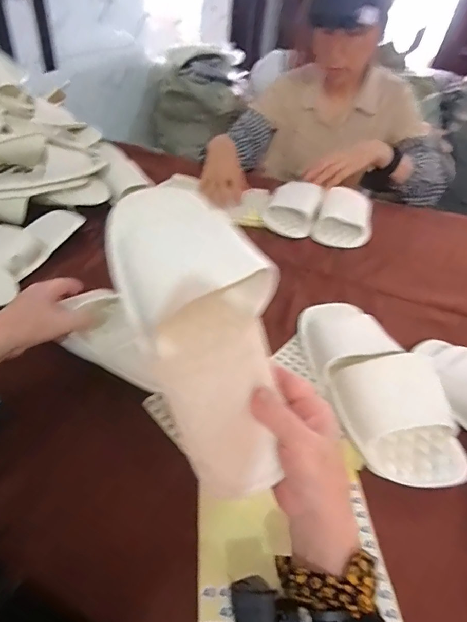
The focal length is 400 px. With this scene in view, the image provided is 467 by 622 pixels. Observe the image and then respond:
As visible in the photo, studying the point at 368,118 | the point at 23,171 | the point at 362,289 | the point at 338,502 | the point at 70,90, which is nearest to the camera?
the point at 338,502

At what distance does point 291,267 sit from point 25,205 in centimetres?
52.6

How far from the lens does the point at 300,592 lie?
268 mm

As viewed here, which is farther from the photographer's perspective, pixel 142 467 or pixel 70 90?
pixel 70 90

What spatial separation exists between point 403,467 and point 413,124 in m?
0.919

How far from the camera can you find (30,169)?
0.833m

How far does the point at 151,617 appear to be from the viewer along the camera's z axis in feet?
1.807

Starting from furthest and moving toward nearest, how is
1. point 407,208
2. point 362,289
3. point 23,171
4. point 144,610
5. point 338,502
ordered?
1. point 407,208
2. point 23,171
3. point 362,289
4. point 144,610
5. point 338,502

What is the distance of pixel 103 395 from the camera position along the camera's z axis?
0.540m

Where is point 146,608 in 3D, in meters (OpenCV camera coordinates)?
(-0.131, 0.448, 0.555)

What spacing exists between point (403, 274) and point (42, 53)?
203.9 cm

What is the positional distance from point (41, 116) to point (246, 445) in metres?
0.901

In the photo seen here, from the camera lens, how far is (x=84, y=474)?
0.552m

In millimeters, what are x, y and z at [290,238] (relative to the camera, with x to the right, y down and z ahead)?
(112, -144, 828)

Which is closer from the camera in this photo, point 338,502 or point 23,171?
point 338,502

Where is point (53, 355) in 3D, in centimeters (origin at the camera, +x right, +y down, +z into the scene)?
(-22.4, 5.7, 47.4)

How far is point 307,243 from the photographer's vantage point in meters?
0.825

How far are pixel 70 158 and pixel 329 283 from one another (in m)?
0.554

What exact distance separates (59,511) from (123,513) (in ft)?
0.305

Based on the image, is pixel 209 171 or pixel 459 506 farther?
pixel 209 171

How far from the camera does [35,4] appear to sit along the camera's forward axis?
1.782 meters

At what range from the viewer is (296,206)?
2.839 ft

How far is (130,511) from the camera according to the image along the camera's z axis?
1.890 ft
